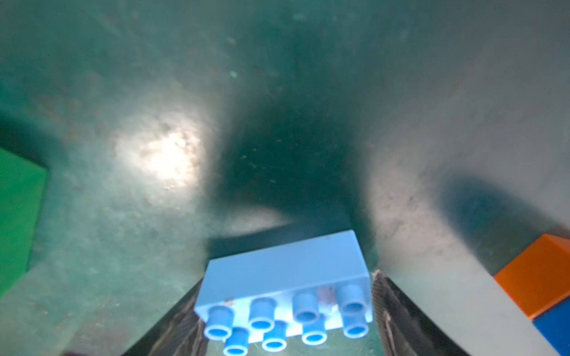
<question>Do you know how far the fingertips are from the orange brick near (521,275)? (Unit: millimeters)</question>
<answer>About 113mm straight-line.</answer>
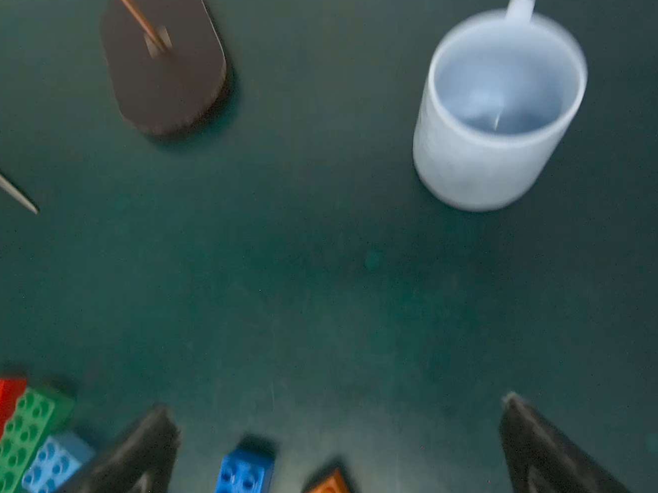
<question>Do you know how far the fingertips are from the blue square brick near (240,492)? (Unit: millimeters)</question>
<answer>About 180mm straight-line.</answer>
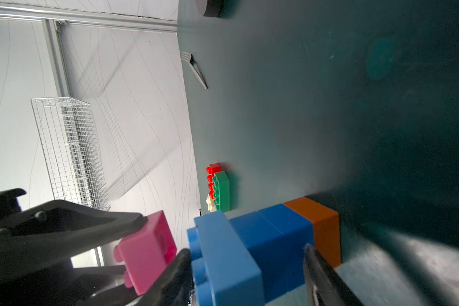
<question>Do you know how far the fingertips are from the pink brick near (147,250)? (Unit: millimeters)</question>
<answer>About 53mm straight-line.</answer>
